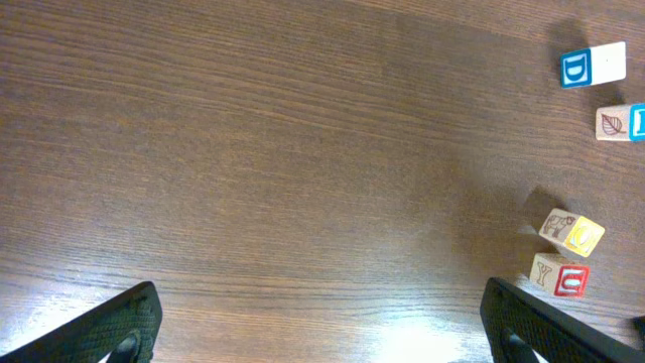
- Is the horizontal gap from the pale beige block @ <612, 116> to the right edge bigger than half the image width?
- No.
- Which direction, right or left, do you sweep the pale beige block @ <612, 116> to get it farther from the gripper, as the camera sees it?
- Right.
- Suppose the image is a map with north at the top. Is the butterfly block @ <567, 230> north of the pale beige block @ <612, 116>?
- No.
